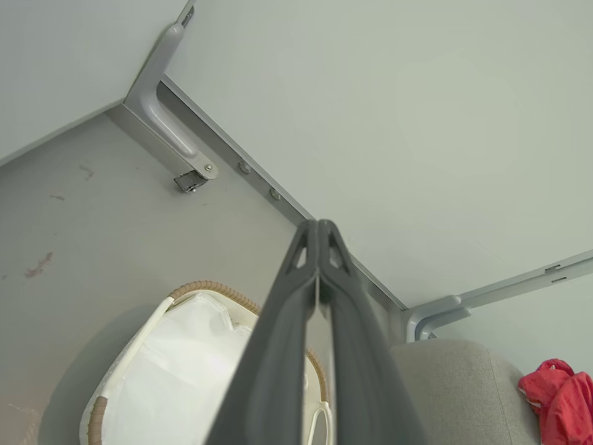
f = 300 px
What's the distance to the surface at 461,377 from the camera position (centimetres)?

about 54.6 centimetres

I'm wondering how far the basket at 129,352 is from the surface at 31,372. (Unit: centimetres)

about 18.1 centimetres

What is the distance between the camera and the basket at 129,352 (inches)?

about 12.0 inches

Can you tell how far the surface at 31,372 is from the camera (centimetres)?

about 37.1 centimetres

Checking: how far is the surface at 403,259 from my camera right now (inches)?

about 32.1 inches

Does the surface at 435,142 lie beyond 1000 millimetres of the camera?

no

